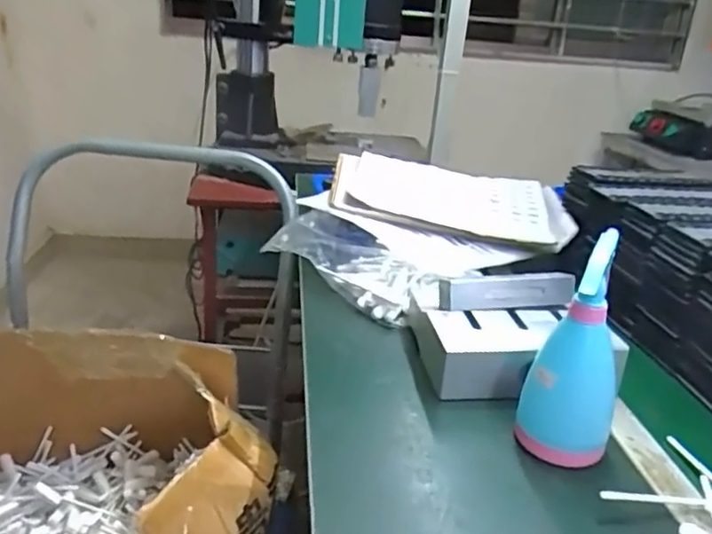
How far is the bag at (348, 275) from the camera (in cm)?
87.4
